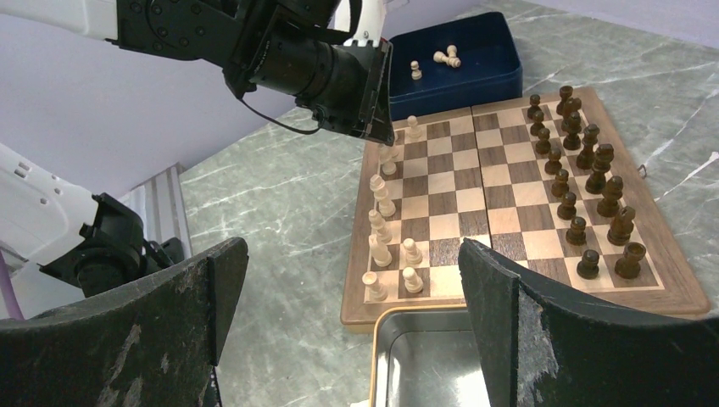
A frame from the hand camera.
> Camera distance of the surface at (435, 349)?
12.7 in, roughly.
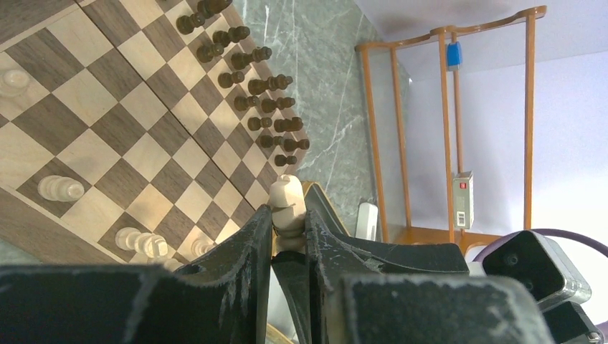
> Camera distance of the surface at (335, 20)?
22.0 in, roughly.
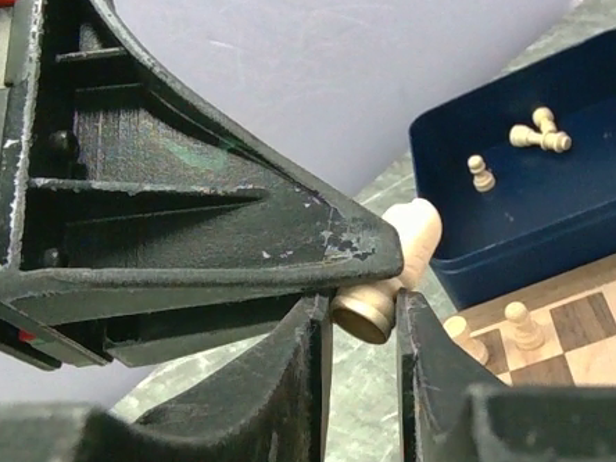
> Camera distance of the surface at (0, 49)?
5.8 in, roughly.
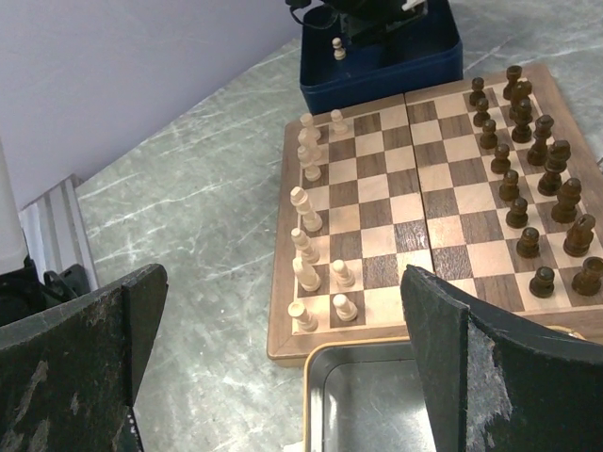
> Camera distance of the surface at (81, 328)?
3.7 in, roughly.
